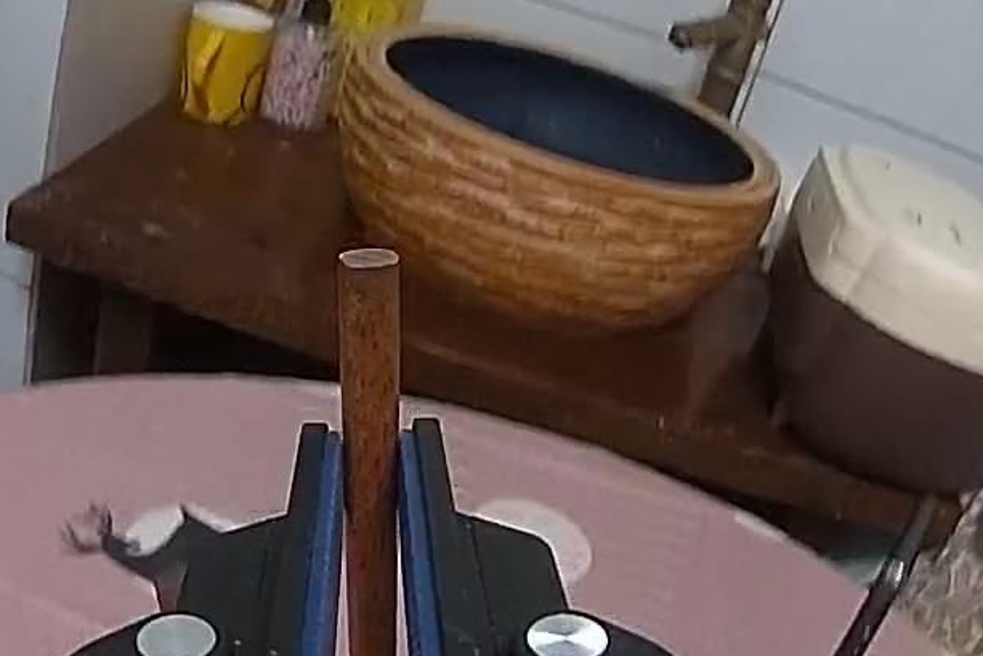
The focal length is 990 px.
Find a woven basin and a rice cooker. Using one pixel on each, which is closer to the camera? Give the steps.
Woven basin: at (560, 191), depth ≈ 66.4 cm
Rice cooker: at (916, 358), depth ≈ 58.8 cm
Depths: 58.8 < 66.4
Closer: rice cooker
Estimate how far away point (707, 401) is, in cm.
70.5
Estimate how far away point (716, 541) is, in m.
0.555
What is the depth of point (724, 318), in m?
0.843
